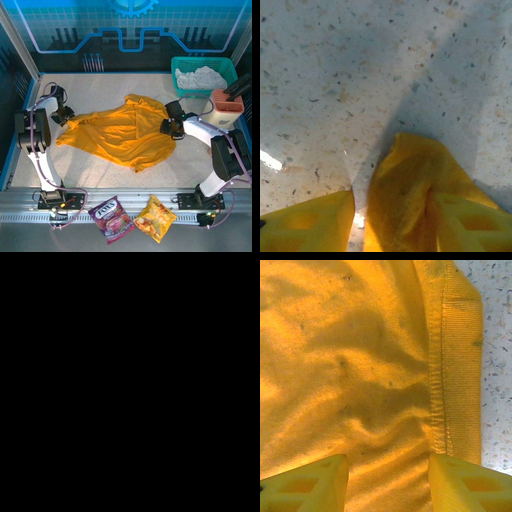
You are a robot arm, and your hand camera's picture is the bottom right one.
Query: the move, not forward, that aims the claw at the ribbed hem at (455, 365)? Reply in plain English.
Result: Lining the jaws up with the ribbed hem at (455, 365) requires a translation of 38 millimeters right and 33 millimeters up.
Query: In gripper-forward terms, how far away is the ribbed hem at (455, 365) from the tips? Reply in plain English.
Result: Only counting the approach direction, the ribbed hem at (455, 365) is forward of the fingertip plane by 41 millimeters.
